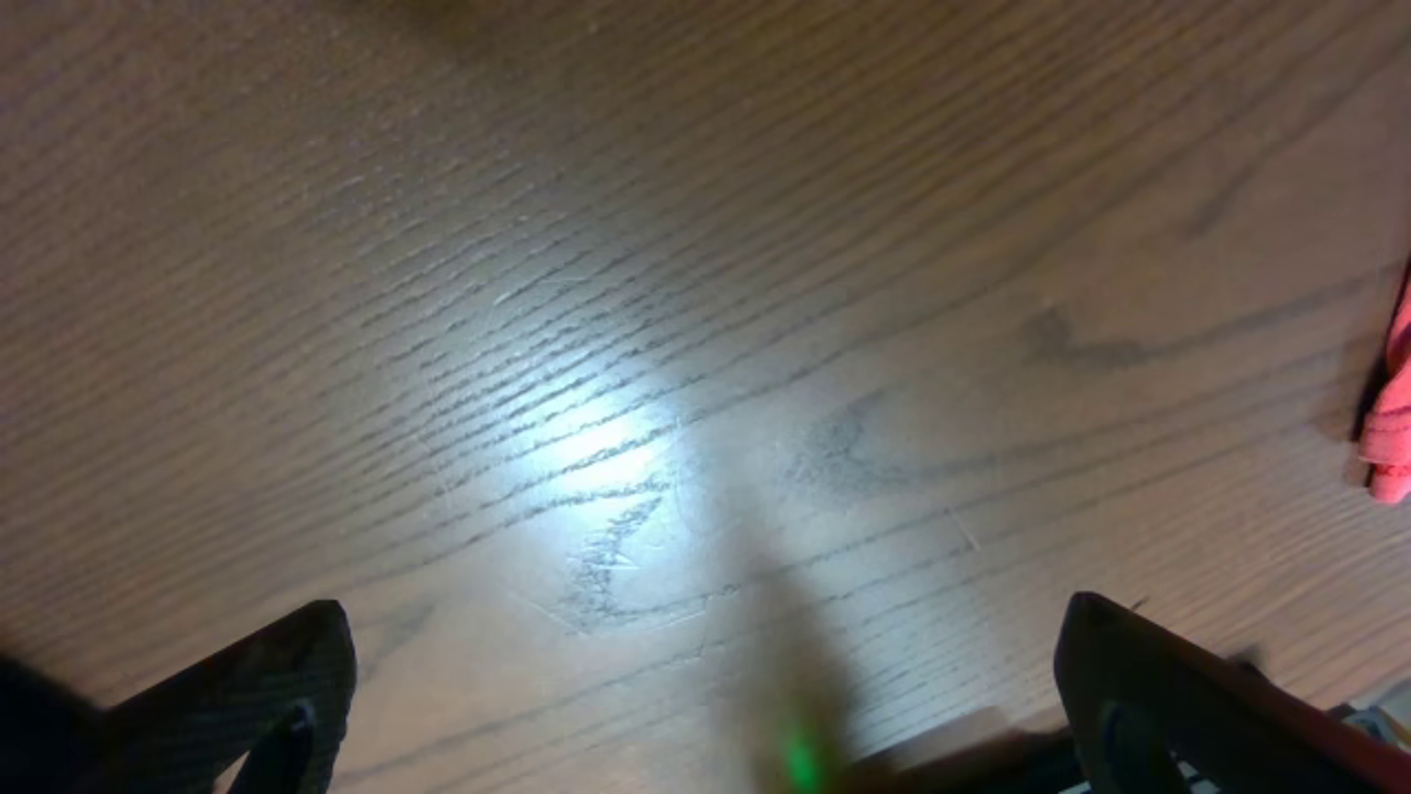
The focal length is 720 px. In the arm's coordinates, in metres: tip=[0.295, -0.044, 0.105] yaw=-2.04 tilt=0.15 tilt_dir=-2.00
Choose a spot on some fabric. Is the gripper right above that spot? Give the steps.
Fabric: at (1390, 420)
Where the gripper would land: (638, 346)
Offset right in the image ~ 0.251 m
Offset up in the image ~ -0.033 m
Image right, in the arm's axes = (cos(yaw), sin(yaw)) = (cos(-2.04), sin(-2.04)) = (-0.452, -0.892)
Image up, in the arm's axes = (-sin(yaw), cos(yaw)) = (0.892, -0.452)
Move = offset right * image right + offset up * image up = 0.251 * (-0.452, -0.892) + (-0.033) * (0.892, -0.452) = (-0.143, -0.209) m
Goal = tip + move = (0.295, -0.044) + (-0.143, -0.209) = (0.152, -0.253) m
Distance to move = sqrt((-0.143)**2 + (-0.209)**2) = 0.253 m
Lined up (within 0.02 m)? 0.253 >= 0.02, so no
